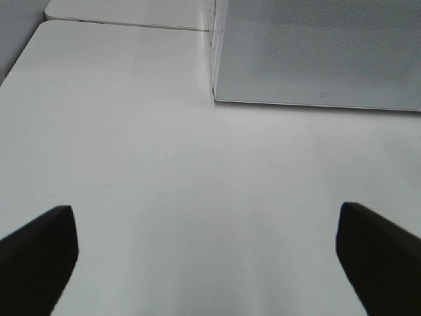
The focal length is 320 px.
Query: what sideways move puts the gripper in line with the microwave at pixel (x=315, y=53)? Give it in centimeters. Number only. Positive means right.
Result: 16.0
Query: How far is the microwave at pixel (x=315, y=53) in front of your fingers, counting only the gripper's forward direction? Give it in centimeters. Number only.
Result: 38.7
